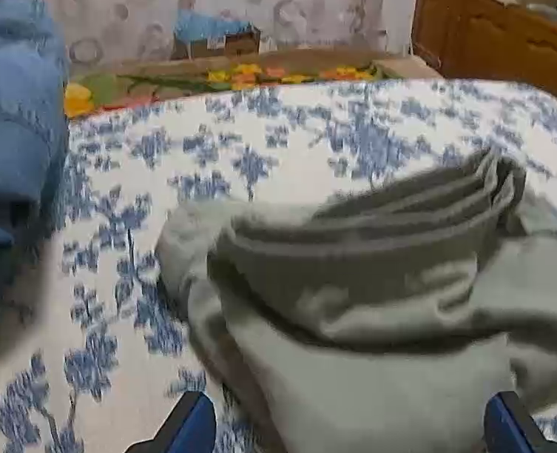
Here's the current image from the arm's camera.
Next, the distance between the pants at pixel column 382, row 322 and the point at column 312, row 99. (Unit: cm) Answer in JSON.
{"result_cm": 27.3}
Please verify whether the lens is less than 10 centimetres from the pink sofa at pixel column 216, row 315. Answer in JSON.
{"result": null}
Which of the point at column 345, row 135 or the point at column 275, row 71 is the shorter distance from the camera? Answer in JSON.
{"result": "point at column 345, row 135"}
